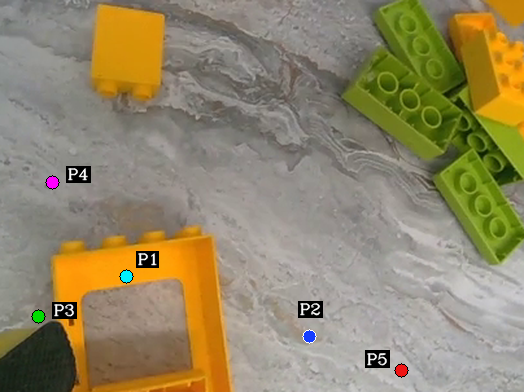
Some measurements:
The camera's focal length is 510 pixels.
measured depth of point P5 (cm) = 27.1
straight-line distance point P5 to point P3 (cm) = 18.0
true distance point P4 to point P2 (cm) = 14.4
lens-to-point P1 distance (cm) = 23.1
